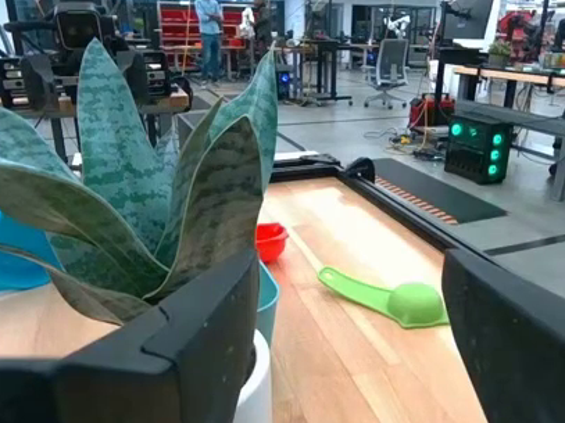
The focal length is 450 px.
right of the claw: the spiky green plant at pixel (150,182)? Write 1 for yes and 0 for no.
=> 0
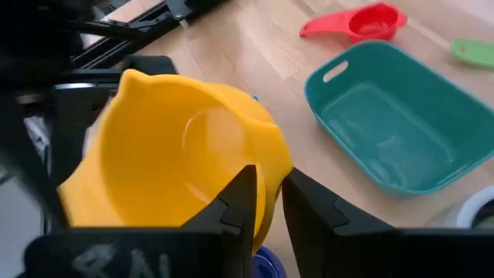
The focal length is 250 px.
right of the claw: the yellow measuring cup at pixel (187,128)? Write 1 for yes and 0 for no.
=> 0
